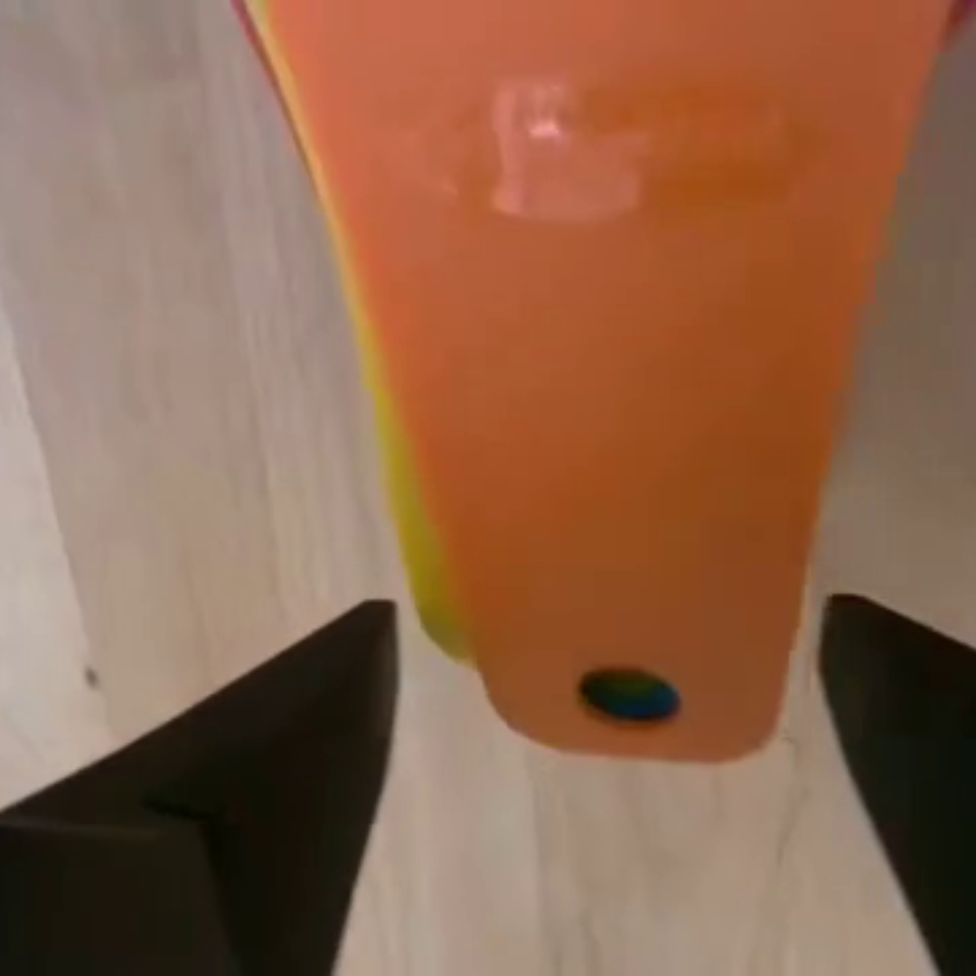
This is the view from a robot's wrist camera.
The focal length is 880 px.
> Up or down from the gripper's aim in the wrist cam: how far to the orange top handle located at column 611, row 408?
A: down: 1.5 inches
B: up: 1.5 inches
B
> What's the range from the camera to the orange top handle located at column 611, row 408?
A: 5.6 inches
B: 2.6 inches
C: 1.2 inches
B
